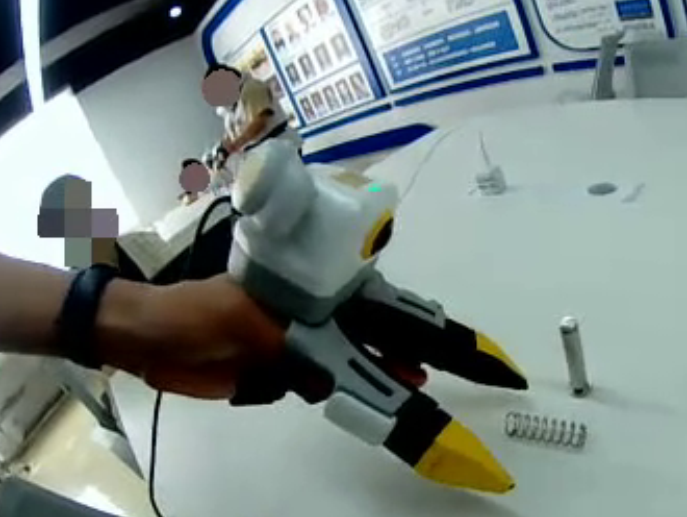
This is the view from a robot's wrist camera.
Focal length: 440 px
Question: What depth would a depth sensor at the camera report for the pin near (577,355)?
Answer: ~231 millimetres

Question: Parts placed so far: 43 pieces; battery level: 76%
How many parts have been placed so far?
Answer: 43 pieces have been placed so far.

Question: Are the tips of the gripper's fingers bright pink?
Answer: No, the fingertips are yellow.

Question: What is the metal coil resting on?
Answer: the white table

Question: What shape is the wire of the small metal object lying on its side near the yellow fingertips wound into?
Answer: Coil

